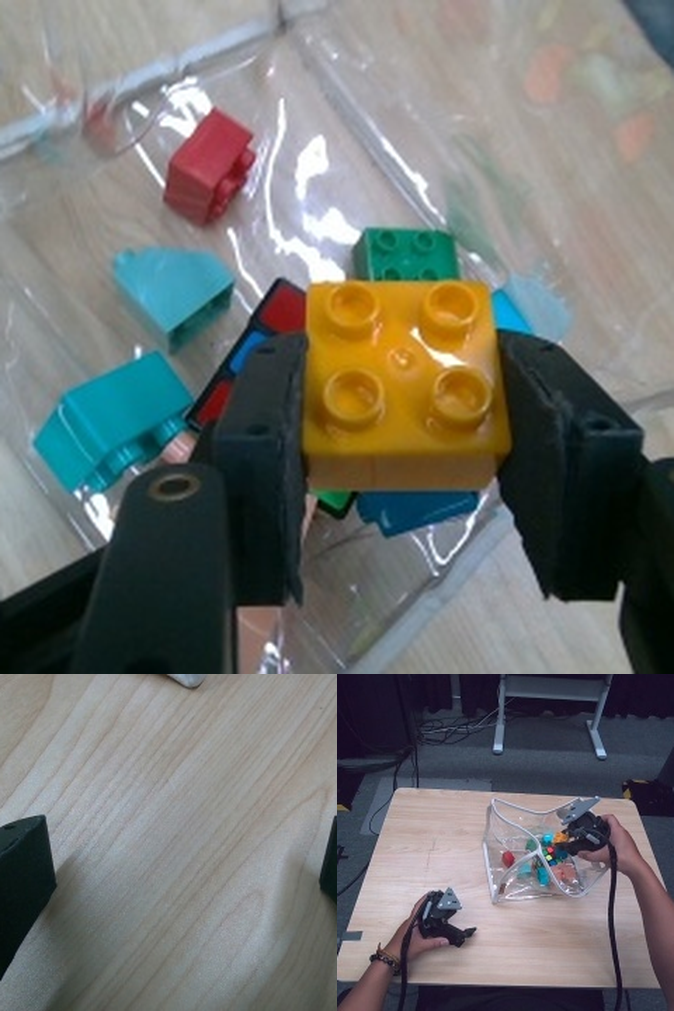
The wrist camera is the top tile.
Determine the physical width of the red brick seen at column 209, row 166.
approximately 26 millimeters
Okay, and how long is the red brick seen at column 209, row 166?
approximately 41 millimeters
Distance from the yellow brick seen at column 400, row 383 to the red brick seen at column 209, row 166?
approximately 167 millimeters
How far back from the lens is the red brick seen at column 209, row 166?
approximately 225 millimeters
